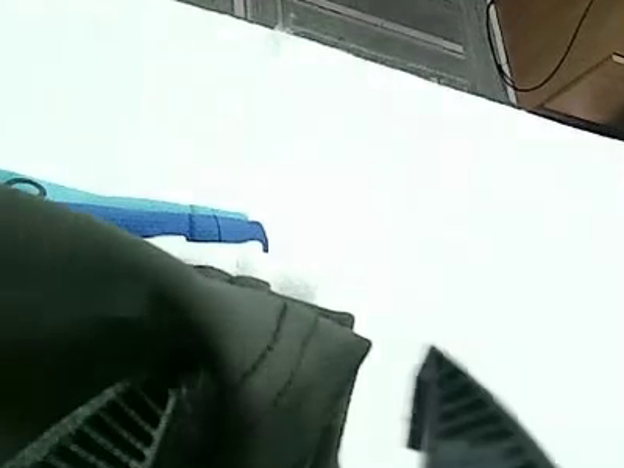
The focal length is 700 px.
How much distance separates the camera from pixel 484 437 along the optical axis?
104 mm

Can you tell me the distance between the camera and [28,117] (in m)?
0.231

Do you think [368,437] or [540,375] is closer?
[368,437]

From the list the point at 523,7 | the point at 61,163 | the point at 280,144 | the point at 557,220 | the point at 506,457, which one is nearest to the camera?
the point at 506,457

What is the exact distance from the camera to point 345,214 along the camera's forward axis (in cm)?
28.3

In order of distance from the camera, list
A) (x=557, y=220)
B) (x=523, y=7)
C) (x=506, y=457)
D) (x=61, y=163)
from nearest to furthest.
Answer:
(x=506, y=457) → (x=61, y=163) → (x=557, y=220) → (x=523, y=7)

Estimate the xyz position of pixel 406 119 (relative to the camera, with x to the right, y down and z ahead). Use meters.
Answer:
(0.042, -0.051, 0.322)

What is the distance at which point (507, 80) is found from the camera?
160.8cm

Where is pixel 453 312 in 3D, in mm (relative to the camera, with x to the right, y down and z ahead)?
(57, 32, 291)

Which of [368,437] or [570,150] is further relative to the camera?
[570,150]

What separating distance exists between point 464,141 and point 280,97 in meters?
0.096

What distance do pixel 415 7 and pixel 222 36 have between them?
1.359m

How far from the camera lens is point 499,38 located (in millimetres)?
1649

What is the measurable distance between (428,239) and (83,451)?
222mm

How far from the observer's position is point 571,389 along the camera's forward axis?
30.7cm

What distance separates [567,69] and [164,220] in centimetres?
139.1

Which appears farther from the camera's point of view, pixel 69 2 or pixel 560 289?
pixel 560 289

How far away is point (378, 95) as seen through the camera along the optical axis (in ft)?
1.048

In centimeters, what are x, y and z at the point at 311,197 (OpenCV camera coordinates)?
(0.0, -1.4, 27.8)

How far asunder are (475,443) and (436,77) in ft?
4.787

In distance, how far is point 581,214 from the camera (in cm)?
35.7

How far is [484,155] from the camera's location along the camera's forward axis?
0.339m

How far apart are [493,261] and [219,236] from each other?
130 millimetres
